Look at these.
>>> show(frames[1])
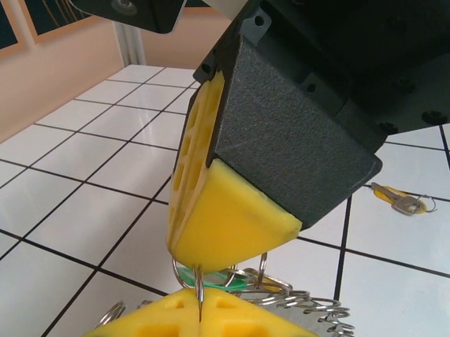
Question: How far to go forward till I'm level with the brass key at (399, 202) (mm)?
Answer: 211 millimetres.

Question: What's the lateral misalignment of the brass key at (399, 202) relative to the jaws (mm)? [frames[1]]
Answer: Approximately 205 millimetres to the right.

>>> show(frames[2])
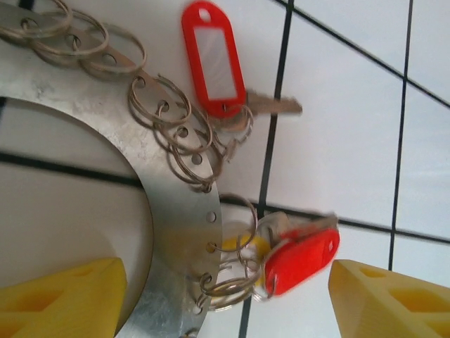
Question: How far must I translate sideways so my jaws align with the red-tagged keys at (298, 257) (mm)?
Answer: Roughly 32 millimetres to the right for the red-tagged keys at (298, 257).

